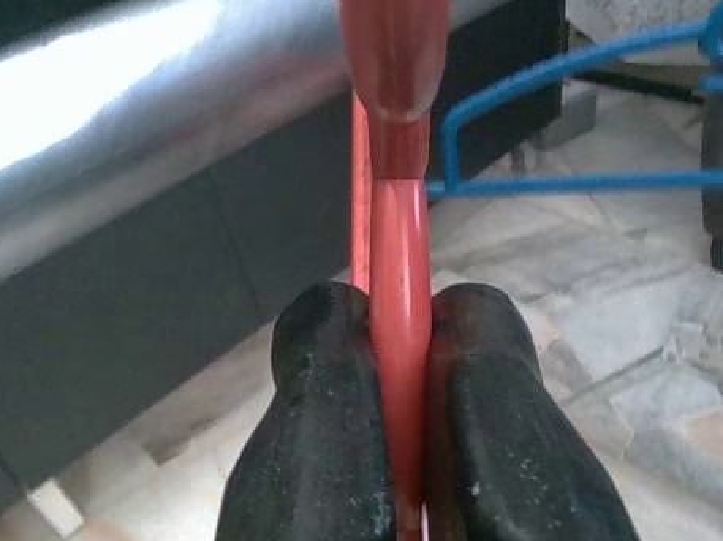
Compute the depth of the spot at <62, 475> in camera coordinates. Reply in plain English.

The camera sees the spot at <62, 475> at a depth of 99.6 centimeters.

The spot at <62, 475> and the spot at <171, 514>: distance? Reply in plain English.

The distance of the spot at <62, 475> from the spot at <171, 514> is about 21.9 centimeters.

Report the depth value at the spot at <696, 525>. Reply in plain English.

Along the camera's viewing axis, the spot at <696, 525> is 80.9 centimeters out.

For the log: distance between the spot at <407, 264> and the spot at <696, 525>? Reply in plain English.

Straight-line distance, the spot at <407, 264> to the spot at <696, 525>: 89.8 centimeters.

